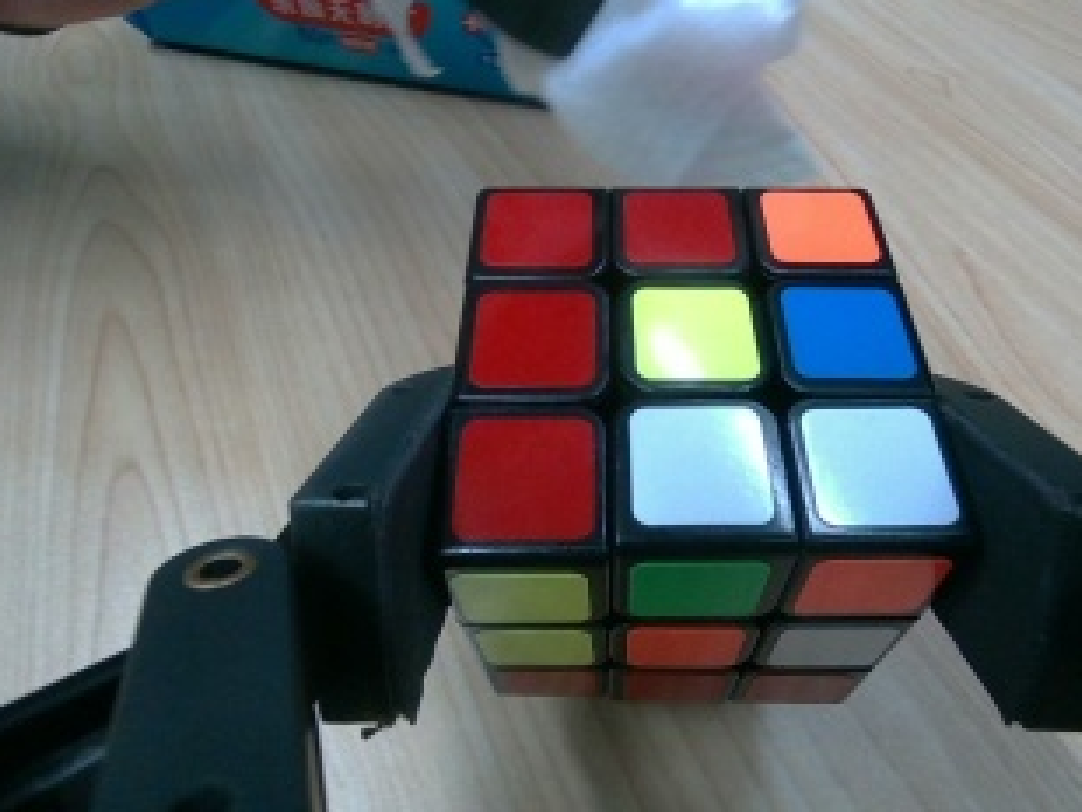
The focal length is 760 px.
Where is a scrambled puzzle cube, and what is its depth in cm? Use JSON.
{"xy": [705, 523], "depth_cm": 6.9}
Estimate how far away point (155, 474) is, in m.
0.168
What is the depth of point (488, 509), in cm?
7.1
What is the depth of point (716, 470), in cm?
7.2
